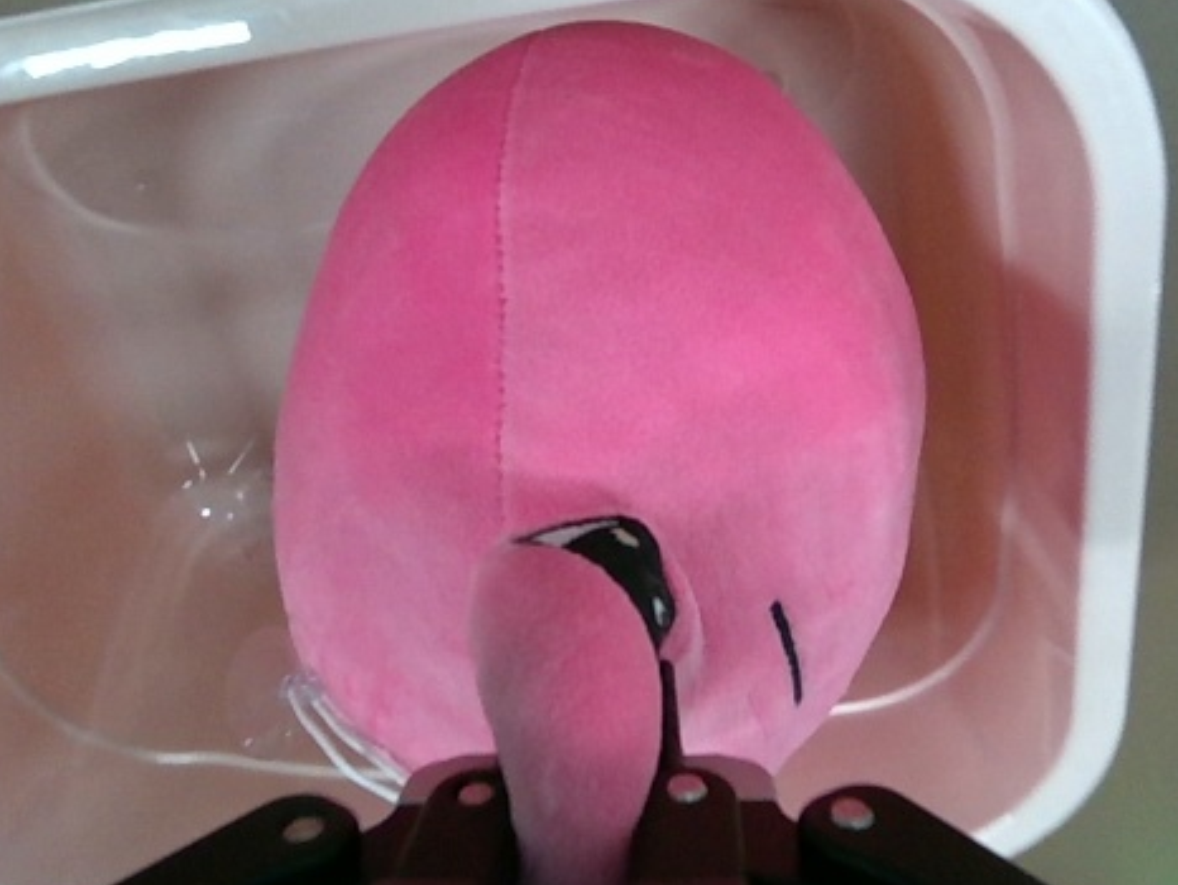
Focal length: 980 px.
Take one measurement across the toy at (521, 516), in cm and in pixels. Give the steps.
Actual span ≈ 13.6 cm
Opposite edges: (342, 712), (842, 169)
Span in pixels = √((842 - 342)² + (712 - 169)²) = 738 px
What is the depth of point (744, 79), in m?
0.199
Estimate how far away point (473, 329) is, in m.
0.164
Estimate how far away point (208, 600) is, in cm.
35.4
